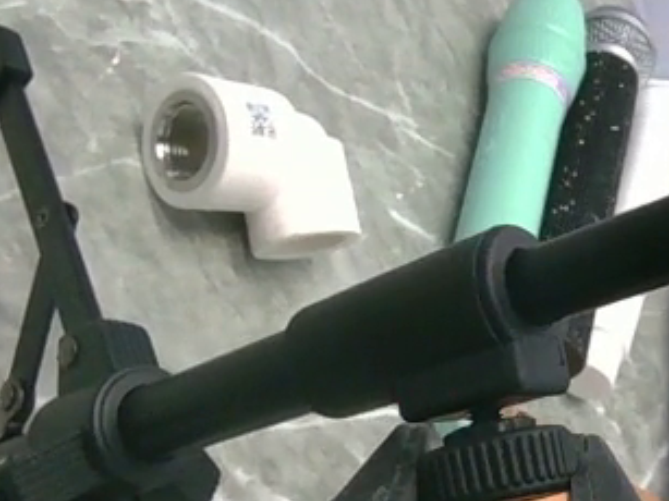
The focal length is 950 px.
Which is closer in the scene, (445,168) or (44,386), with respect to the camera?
(44,386)

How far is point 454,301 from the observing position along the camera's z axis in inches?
4.90

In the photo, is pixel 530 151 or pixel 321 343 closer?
pixel 321 343

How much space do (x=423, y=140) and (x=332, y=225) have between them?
0.118 meters

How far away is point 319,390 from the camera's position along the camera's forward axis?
143 millimetres

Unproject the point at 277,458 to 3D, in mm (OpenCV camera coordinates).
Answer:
(-16, 63, 290)

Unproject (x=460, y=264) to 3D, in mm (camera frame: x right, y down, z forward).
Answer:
(17, 2, 125)

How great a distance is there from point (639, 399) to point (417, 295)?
0.368m

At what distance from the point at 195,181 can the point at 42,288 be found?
0.062 m

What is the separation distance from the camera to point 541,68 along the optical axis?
0.416 m

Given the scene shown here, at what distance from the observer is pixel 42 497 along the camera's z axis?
0.183m

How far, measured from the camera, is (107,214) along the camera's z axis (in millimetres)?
280

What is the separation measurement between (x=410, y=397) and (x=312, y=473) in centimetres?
17.3

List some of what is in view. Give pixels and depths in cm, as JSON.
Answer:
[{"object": "white pipe elbow", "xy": [251, 164], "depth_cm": 27.6}, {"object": "small tripod stand", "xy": [64, 445], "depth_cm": 17.9}, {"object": "knurled knob", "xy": [500, 462], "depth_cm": 12.3}]

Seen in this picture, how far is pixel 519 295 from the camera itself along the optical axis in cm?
12.2

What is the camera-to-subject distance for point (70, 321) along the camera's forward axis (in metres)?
0.215

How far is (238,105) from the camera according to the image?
10.82 inches

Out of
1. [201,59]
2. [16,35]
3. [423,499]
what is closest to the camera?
[423,499]
